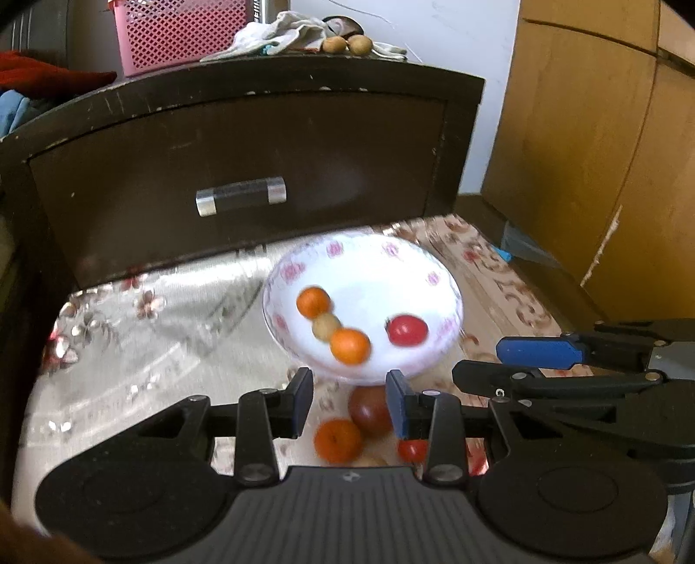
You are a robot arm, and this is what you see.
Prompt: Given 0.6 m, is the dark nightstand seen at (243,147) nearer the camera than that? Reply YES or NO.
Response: YES

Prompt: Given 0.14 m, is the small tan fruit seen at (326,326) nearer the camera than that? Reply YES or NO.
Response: NO

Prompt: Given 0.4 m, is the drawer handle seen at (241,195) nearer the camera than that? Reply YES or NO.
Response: YES

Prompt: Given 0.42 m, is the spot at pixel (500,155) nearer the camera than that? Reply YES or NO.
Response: NO

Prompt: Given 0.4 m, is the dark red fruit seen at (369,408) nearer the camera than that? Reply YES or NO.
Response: YES

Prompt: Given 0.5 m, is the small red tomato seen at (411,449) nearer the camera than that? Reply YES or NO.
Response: YES

